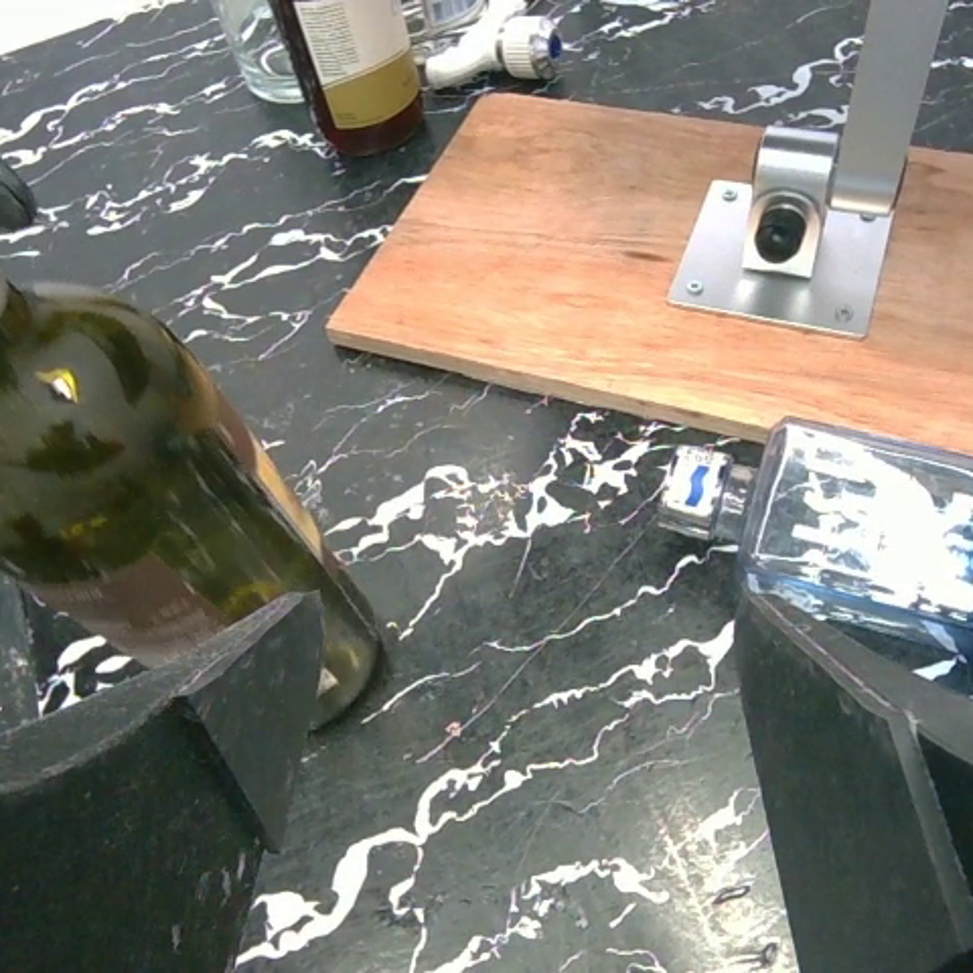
Compared with the right side of the image, does the left side show less or more of the wine bottle near (x=86, y=467)?
more
If I widen the canvas only on the side where the wine bottle near (x=86, y=467) lies relative to the gripper, do I extend the left or right edge?
left
